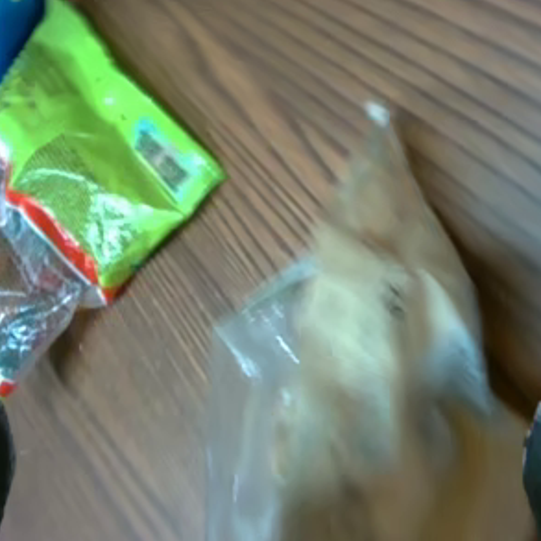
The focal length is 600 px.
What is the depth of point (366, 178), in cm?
19.5
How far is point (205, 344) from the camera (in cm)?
24.6
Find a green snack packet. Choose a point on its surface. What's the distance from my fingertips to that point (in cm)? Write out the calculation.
Where the fingertips would meet: pixel (264, 433), depth ≈ 9.5 cm
Green snack packet: pixel (113, 176), depth ≈ 25.7 cm
Ahead = object depth - fingertip depth = 25.7 - 9.5 = 16.2 cm
Right of the fingertips ≈ -6.5 cm
Down from the fingertips ≈ -5.1 cm
Straight-line distance = sqrt(ahead^2 + right^2 + down^2) = sqrt(16.2^2 + (-6.5)^2 + (-5.1)^2) = 18.2 cm
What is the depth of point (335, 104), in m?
0.21
